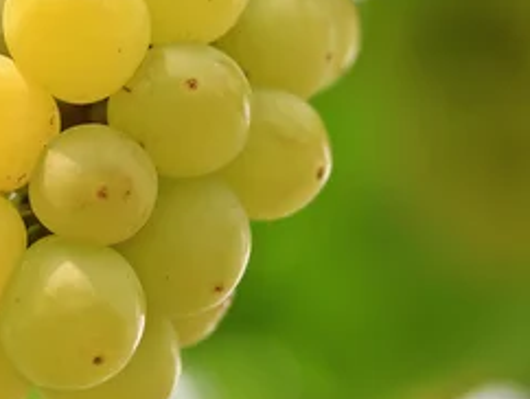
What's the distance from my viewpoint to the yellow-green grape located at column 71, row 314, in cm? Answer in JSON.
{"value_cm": 30.6}
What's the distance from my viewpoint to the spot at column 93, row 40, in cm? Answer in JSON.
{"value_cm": 31.3}
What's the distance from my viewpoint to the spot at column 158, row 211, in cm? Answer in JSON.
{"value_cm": 32.4}
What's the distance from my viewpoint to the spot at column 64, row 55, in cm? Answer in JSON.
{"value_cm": 31.5}
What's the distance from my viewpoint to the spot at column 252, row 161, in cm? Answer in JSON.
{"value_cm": 33.4}
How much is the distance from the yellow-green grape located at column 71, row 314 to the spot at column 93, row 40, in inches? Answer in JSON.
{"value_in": 1.4}
